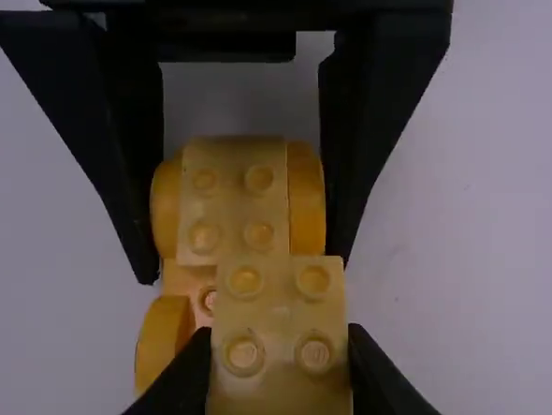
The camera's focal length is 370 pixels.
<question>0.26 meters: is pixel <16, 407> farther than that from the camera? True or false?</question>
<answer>false</answer>
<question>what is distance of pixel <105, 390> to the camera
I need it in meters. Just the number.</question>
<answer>0.128</answer>
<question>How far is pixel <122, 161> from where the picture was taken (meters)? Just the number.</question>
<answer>0.096</answer>
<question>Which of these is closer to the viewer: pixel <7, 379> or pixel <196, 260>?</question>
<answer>pixel <196, 260></answer>
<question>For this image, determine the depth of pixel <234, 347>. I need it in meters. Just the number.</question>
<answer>0.083</answer>
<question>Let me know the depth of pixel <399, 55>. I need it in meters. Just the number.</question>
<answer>0.084</answer>
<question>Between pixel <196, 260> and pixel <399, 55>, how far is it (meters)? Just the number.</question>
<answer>0.071</answer>
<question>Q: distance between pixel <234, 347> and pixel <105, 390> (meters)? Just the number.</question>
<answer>0.075</answer>
